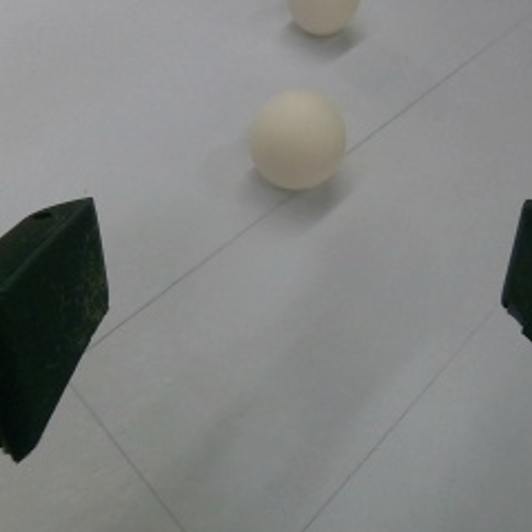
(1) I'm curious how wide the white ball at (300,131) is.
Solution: 3.7 centimeters
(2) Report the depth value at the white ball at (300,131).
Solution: 18.3 centimeters
